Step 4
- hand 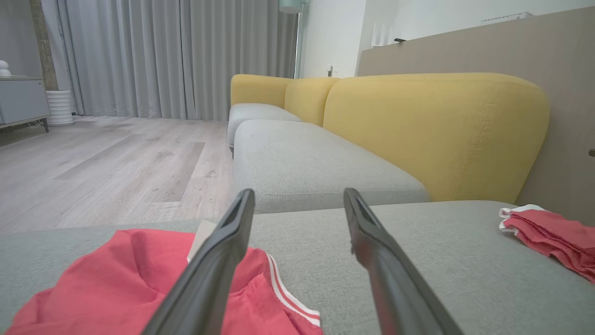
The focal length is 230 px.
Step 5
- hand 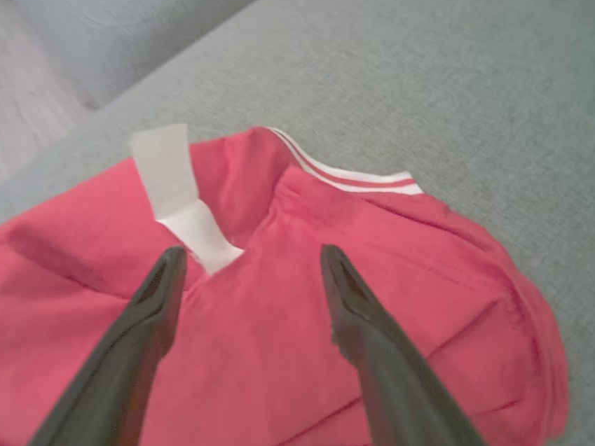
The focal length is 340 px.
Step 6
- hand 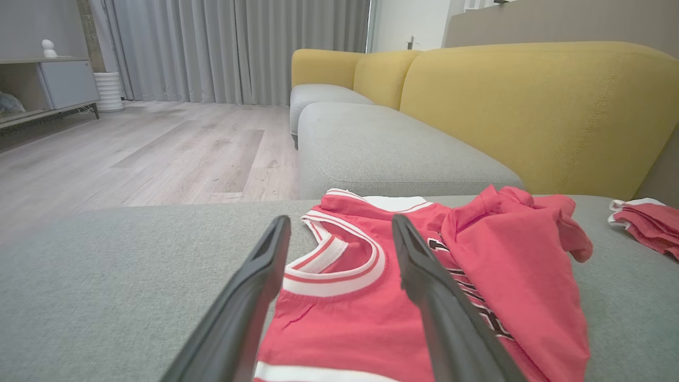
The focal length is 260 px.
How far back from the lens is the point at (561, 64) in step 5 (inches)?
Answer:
8.4 inches
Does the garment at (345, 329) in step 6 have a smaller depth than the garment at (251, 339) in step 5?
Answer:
no
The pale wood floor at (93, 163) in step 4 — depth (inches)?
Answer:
56.6 inches
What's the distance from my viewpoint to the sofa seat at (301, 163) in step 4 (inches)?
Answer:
26.7 inches
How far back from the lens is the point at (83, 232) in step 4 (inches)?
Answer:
12.2 inches
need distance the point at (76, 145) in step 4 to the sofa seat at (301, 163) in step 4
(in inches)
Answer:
81.2 inches
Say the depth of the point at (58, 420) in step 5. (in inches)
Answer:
2.2 inches
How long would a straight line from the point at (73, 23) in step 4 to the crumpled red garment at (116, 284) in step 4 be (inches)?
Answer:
154.8 inches
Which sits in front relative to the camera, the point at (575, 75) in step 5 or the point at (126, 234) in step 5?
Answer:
the point at (126, 234) in step 5
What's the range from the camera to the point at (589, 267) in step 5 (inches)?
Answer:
6.5 inches
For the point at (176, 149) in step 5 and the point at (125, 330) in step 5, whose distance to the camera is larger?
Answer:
the point at (176, 149) in step 5
